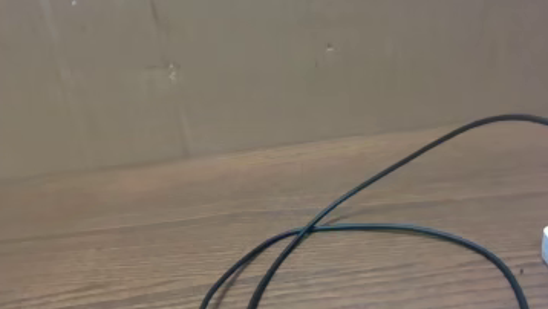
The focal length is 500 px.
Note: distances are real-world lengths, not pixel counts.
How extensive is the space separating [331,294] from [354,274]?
28 millimetres

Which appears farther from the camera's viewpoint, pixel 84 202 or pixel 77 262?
pixel 84 202

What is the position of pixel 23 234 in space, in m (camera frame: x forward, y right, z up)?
(0.528, -0.282, -0.091)

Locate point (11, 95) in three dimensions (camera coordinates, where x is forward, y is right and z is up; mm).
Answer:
(631, -352, 80)

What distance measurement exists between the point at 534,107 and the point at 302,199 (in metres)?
0.303

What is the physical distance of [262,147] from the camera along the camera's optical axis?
0.643 meters

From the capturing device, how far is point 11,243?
20.24 inches

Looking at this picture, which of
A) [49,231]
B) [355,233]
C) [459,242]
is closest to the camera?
[459,242]

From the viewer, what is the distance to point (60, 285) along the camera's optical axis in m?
0.433

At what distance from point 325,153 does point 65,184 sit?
0.344m

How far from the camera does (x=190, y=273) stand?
1.391 feet

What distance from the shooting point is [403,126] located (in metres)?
0.622

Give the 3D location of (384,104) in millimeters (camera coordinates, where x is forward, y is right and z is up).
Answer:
(613, 129, 59)

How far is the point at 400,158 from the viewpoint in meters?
0.558

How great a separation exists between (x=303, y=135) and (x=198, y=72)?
0.501 ft

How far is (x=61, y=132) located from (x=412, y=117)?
1.483 ft

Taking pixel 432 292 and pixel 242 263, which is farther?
pixel 242 263

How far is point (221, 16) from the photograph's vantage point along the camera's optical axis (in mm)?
581

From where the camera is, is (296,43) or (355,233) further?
(296,43)

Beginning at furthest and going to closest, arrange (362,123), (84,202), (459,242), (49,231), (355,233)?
(362,123) → (84,202) → (49,231) → (355,233) → (459,242)

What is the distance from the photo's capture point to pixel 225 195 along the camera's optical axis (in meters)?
0.542

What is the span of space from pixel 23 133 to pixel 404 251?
1.710 ft

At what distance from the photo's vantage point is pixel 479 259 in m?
0.389
